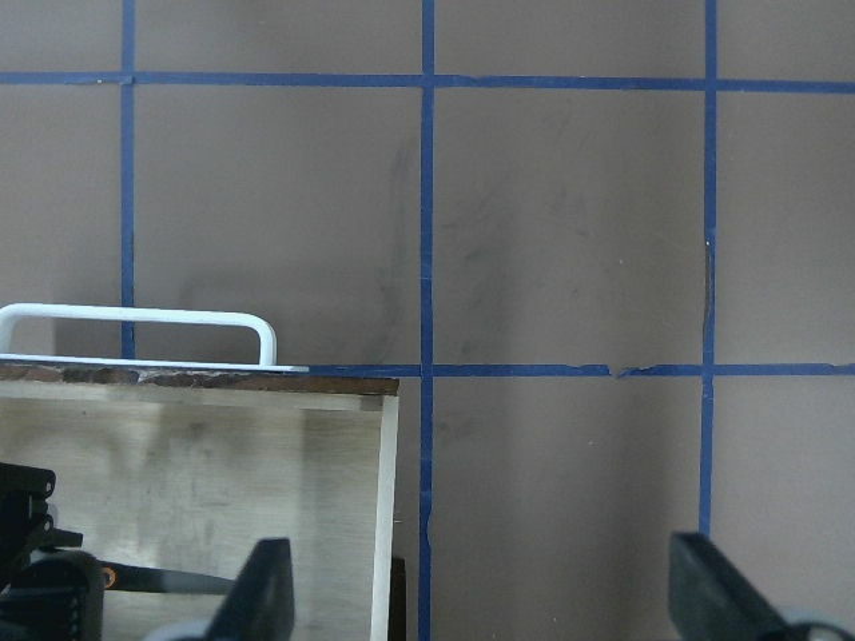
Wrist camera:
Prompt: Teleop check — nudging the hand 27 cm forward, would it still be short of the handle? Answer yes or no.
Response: No.

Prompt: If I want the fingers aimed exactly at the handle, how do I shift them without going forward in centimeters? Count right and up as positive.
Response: (-25.8, +4.4)

